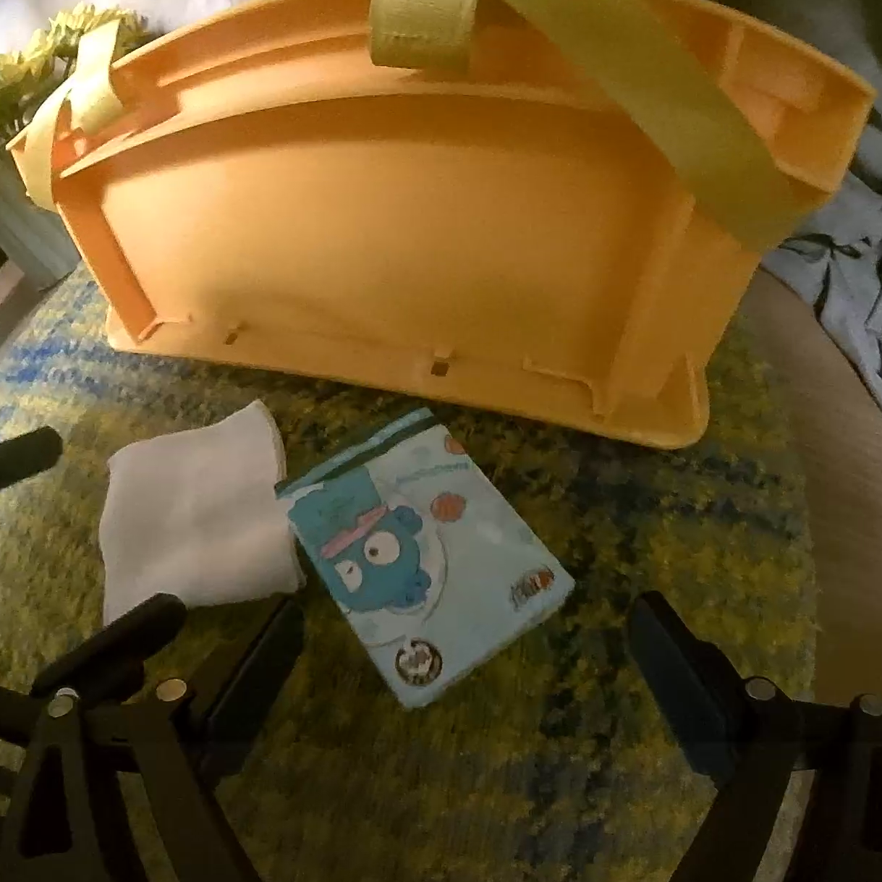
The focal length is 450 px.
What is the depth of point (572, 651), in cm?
11.9
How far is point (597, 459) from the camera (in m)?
0.151
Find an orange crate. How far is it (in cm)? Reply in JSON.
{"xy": [483, 235], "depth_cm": 10.7}
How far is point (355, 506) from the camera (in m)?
0.112
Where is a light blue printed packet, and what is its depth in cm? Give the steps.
Position in the image: (435, 571)
Edges: (339, 606), (497, 491)
Size in pixels = sqrt((497 - 339)^2 + (606 - 491)^2) = 195 px
Real size: about 4.9 cm
Depth = focal length * real size / size in pixels = 450 * 4.9 / 195 = 11.3 cm
